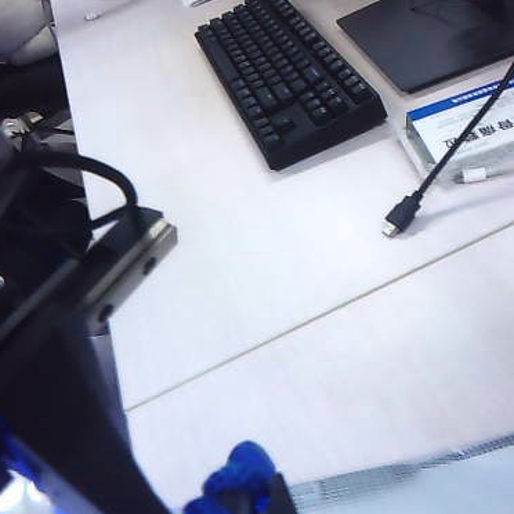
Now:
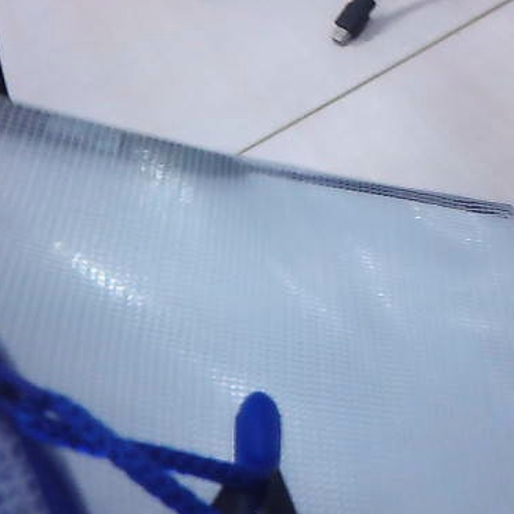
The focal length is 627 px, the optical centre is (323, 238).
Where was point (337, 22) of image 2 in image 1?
[387, 219]
